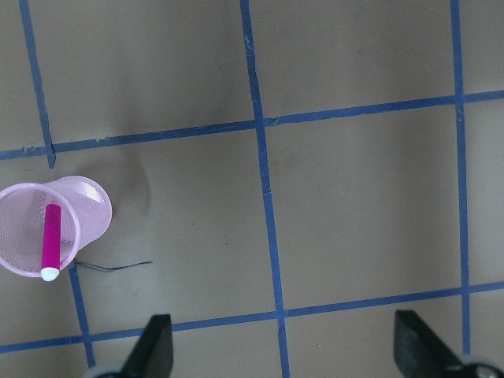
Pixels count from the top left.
> find the forward offset of the pink pen from the fingertips along the gripper's pointing direction
170mm
> The pink pen sits on which side of the fingers, left or right?
Left
